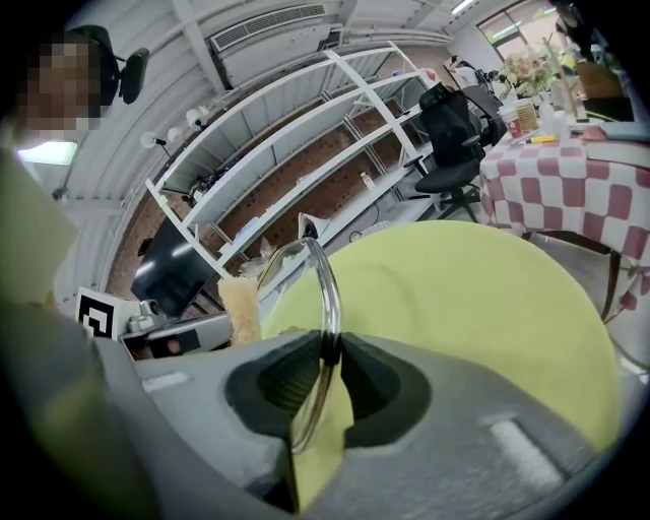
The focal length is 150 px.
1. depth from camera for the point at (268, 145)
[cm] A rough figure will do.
Approx. 96cm.
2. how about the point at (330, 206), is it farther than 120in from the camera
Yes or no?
No.
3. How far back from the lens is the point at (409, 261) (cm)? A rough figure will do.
Approx. 22cm.
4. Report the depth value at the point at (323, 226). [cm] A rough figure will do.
Approx. 134cm.
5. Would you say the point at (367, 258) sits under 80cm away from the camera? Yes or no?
Yes.
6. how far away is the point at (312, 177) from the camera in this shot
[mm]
Approx. 1102mm.
